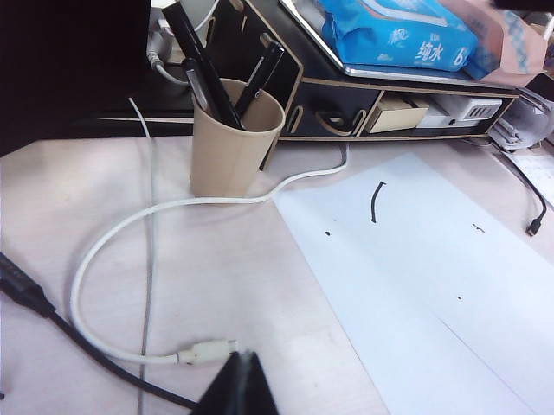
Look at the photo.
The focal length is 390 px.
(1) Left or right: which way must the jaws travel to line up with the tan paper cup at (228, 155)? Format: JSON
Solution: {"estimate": "left"}
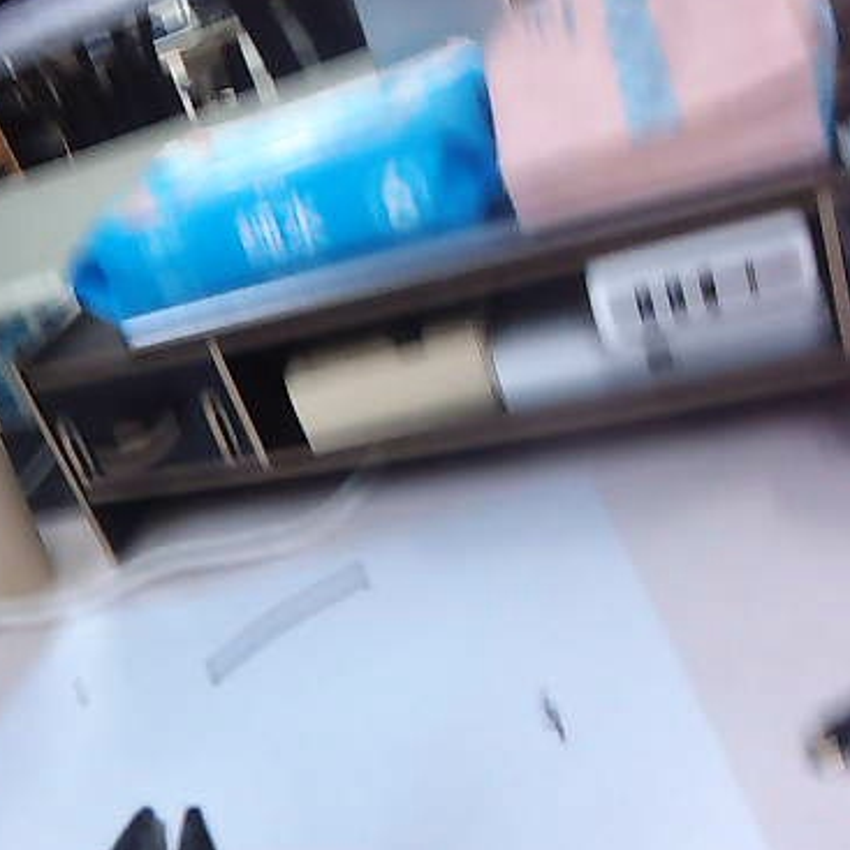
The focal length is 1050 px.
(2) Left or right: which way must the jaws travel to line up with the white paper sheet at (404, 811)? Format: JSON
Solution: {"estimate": "right"}
